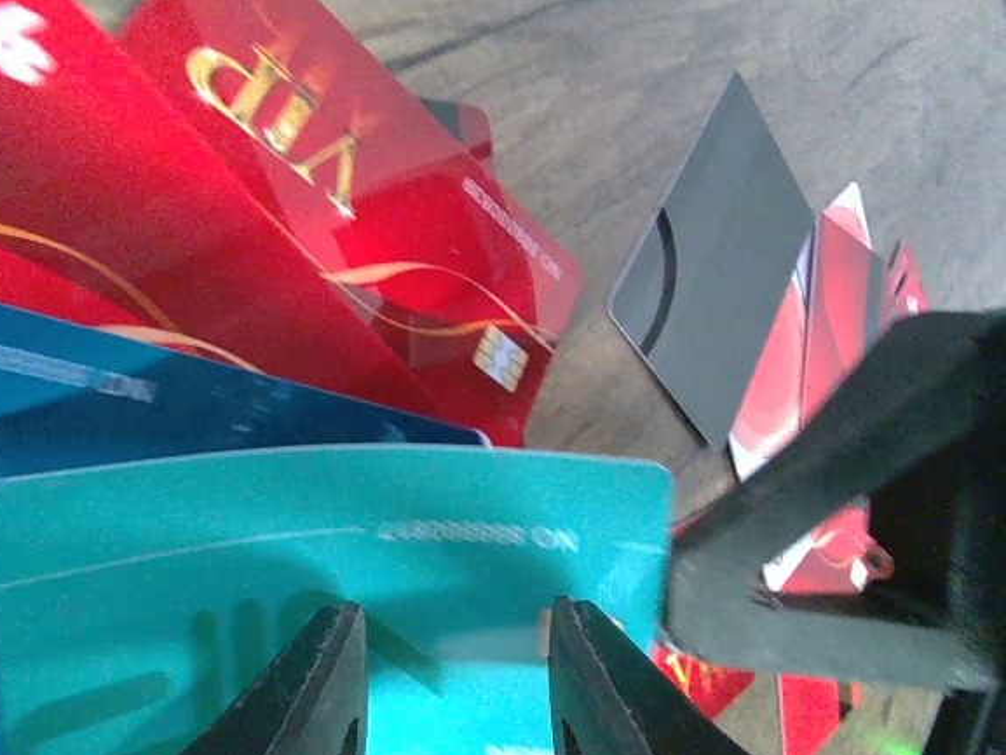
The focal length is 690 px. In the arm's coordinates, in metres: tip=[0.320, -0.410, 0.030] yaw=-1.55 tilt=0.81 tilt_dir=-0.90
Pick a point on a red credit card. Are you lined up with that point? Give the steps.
Red credit card: at (372, 189)
Spot straight below the gripper: (453, 641)
Offset right in the image ≈ -0.005 m
Offset up in the image ≈ 0.067 m
Image right, in the arm's axes = (cos(yaw), sin(yaw)) = (cos(-1.55), sin(-1.55)) = (0.021, -1.000)
Image up, in the arm's axes = (-sin(yaw), cos(yaw)) = (1.000, 0.021)
Move = offset right × image right + offset up × image up = -0.005 × (0.021, -1.000) + 0.067 × (1.000, 0.021) = (0.067, 0.006) m
Goal = tip + move = (0.320, -0.410) + (0.067, 0.006) = (0.387, -0.404) m
Length of the move = √(0.067² + 0.006²) = 0.067 m
Lined up (within 0.02 m)? 0.067 ≥ 0.02, so no
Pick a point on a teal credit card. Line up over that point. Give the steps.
Teal credit card: at (147, 581)
Spot straight below the gripper: (453, 641)
Offset right in the image ≈ -0.038 m
Offset up in the image ≈ 0.012 m
Image right, in the arm's axes = (cos(yaw), sin(yaw)) = (cos(-1.55), sin(-1.55)) = (0.021, -1.000)
Image up, in the arm's axes = (-sin(yaw), cos(yaw)) = (1.000, 0.021)
Move = offset right × image right + offset up × image up = -0.038 × (0.021, -1.000) + 0.012 × (1.000, 0.021) = (0.011, 0.038) m
Goal = tip + move = (0.320, -0.410) + (0.011, 0.038) = (0.331, -0.372) m
Length of the move = √(0.011² + 0.038²) = 0.040 m
Lined up before the move (within 0.02 m)? 0.040 ≥ 0.02, so no
